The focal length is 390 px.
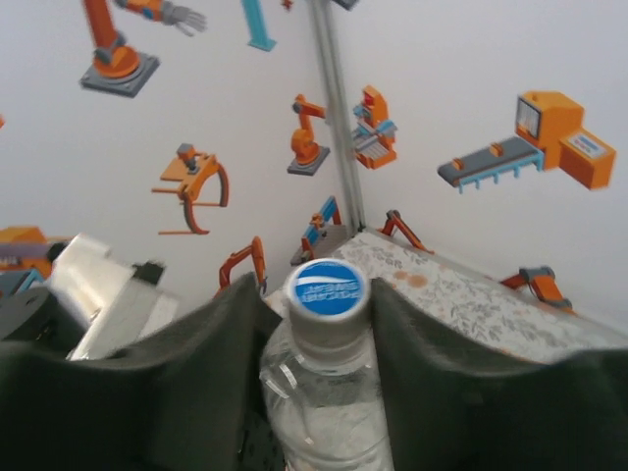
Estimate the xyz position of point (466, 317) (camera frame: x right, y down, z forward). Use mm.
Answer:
(274, 152, 699)

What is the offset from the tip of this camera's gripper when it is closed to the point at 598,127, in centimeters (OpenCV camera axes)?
(38.4, -16.4, 36.8)

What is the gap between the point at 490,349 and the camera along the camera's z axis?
0.081 metres

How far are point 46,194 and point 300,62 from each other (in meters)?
0.525

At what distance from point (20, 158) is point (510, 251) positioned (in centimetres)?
83.2

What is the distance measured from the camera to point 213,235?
0.804m

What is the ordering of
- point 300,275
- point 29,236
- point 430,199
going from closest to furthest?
point 300,275
point 29,236
point 430,199

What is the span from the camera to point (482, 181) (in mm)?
700

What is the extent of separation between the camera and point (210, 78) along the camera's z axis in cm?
69.0

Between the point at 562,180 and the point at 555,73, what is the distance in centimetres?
15.9

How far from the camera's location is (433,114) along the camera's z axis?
712 millimetres

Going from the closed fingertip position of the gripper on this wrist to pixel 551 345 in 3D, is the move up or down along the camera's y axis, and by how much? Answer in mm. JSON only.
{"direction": "down", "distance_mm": 161}

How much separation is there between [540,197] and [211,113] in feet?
1.941

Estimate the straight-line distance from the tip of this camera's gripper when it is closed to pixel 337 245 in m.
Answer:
0.875

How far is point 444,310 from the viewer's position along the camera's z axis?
722mm

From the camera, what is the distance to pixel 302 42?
78.1 cm

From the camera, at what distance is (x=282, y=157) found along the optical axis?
0.844m

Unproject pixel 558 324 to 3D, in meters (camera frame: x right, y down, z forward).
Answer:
(0.409, 0.152, 0.645)

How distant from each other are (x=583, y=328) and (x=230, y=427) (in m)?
0.713

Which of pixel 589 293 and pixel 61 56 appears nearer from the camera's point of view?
pixel 61 56

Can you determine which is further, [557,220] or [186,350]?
[557,220]

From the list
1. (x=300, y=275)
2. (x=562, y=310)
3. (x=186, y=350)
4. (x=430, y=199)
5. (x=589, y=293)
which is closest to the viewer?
(x=186, y=350)

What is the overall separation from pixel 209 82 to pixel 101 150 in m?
0.219

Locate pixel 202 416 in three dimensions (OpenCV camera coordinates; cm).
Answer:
(-2.3, 3.7, 7.8)

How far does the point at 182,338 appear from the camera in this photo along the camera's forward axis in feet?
0.279

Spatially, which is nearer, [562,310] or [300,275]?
[300,275]

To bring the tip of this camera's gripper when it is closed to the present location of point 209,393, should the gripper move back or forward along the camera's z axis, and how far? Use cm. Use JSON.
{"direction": "back", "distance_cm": 6.6}
